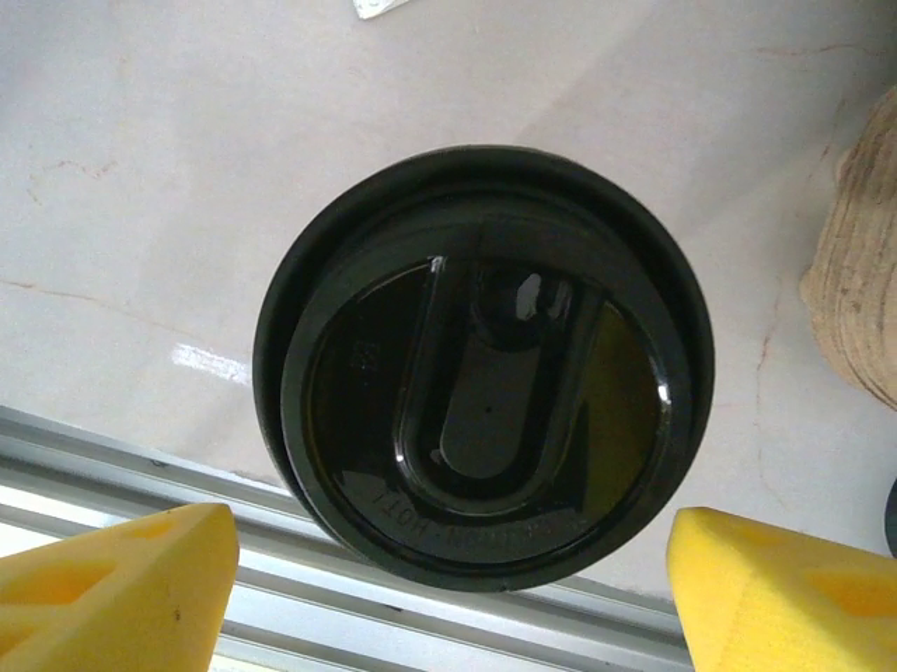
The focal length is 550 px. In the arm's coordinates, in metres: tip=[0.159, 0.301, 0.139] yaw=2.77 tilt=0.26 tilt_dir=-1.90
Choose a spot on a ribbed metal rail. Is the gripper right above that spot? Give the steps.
Ribbed metal rail: at (140, 462)
Where the gripper would land: (453, 518)
Gap right in the picture ≈ -0.134 m
Gap up in the picture ≈ -0.048 m (measured in the arm's xy plane; from this camera angle, the point appears above the landing spot)
Picture right, in the arm's axes = (cos(yaw), sin(yaw)) = (cos(2.77), sin(2.77)) = (-0.932, 0.363)
Picture up, in the arm's axes = (-sin(yaw), cos(yaw)) = (-0.363, -0.932)
Move = gap right × picture right + gap up × picture up = -0.134 × (-0.932, 0.363) + (-0.048) × (-0.363, -0.932) = (0.142, -0.004) m
New position = tip + move = (0.159, 0.301) + (0.142, -0.004) = (0.301, 0.297) m
Length of the move = √(0.142² + (-0.004)²) = 0.142 m
Lined up (within 0.02 m)? 0.142 ≥ 0.02, so no
